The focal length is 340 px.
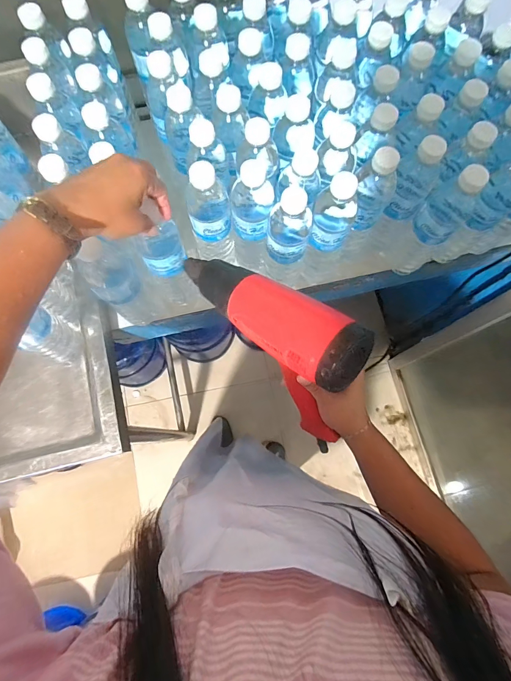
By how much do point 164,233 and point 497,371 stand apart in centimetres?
158.8

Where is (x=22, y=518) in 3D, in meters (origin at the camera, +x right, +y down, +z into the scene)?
(-0.931, 0.714, 1.276)

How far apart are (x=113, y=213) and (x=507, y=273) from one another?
2.873 ft

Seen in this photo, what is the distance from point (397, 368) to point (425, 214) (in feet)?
3.231

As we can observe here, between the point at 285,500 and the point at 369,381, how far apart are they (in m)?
1.308

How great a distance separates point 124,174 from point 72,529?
157.1 centimetres

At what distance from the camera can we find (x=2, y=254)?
0.856 ft

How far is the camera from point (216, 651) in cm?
16.1

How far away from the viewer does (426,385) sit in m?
1.450

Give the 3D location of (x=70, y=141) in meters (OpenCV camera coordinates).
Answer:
(-0.259, -0.275, 0.494)

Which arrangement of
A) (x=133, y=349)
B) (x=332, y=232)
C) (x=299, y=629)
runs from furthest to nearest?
(x=133, y=349) > (x=332, y=232) > (x=299, y=629)

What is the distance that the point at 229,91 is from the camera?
46.3 cm

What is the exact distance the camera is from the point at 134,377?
138.6 cm

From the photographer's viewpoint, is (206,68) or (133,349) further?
(133,349)

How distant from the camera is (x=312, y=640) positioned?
17.4 centimetres

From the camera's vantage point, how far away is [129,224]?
1.130 feet

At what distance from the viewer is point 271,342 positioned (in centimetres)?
34.6

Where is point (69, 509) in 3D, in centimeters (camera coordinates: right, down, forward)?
(-80.6, 73.7, 138.9)

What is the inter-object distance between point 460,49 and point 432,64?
48mm

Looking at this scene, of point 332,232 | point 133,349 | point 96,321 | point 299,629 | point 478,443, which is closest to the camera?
point 299,629

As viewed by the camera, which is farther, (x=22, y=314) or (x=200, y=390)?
(x=200, y=390)

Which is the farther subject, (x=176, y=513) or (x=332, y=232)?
(x=332, y=232)

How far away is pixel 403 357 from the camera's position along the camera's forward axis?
135.2cm
